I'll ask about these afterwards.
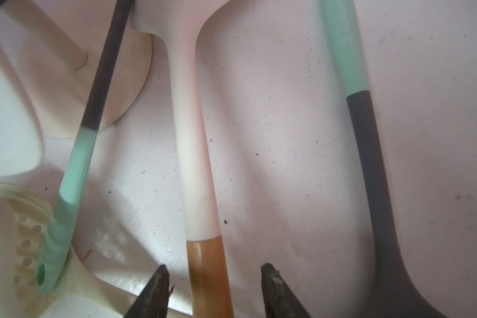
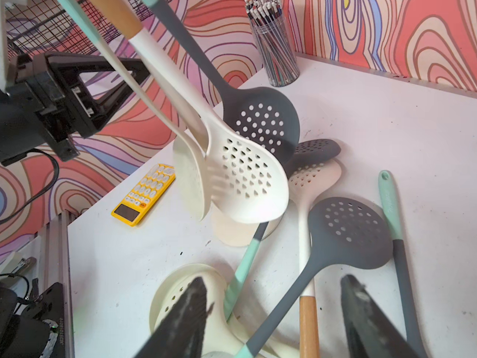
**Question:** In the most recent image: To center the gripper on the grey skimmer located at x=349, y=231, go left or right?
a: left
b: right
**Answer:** b

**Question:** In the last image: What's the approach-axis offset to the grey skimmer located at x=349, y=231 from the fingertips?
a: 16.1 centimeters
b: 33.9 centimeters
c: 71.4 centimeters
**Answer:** a

